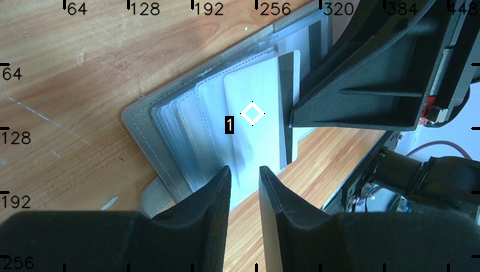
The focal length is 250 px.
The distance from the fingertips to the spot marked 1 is 3.4 centimeters.
